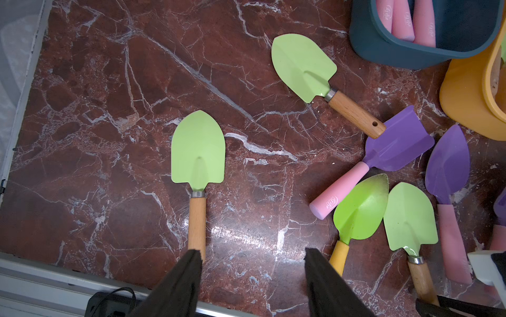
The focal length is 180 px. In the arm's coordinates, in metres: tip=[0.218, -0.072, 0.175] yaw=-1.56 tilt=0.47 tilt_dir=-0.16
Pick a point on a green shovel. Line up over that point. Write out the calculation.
Green shovel: pixel (197, 148)
Spot straight below the gripper: (242, 193)
Offset right in the picture ~ -0.063 m
Offset up in the picture ~ 0.063 m
Picture right, in the arm's axes = (cos(yaw), sin(yaw)) = (cos(-1.56), sin(-1.56)) = (0.011, -1.000)
Picture up, in the arm's axes = (-sin(yaw), cos(yaw)) = (1.000, 0.011)
Move = offset right * picture right + offset up * picture up = -0.063 * (0.011, -1.000) + 0.063 * (1.000, 0.011) = (0.062, 0.064) m
Goal = tip + move = (0.218, -0.072) + (0.062, 0.064) = (0.280, -0.008) m
Distance to move = sqrt(0.062**2 + 0.064**2) = 0.089 m
Lined up already (within 0.02 m)? 0.089 >= 0.02, so no
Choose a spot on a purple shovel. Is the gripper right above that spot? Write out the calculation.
Purple shovel: pixel (447, 175)
Spot straight below the gripper: (242, 193)
Offset right in the picture ~ 0.320 m
Offset up in the picture ~ 0.021 m
Picture right, in the arm's axes = (cos(yaw), sin(yaw)) = (cos(-1.56), sin(-1.56)) = (0.011, -1.000)
Picture up, in the arm's axes = (-sin(yaw), cos(yaw)) = (1.000, 0.011)
Move = offset right * picture right + offset up * picture up = 0.320 * (0.011, -1.000) + 0.021 * (1.000, 0.011) = (0.025, -0.320) m
Goal = tip + move = (0.218, -0.072) + (0.025, -0.320) = (0.243, -0.392) m
Distance to move = sqrt(0.025**2 + (-0.320)**2) = 0.321 m
Lined up (within 0.02 m)? 0.321 >= 0.02, so no
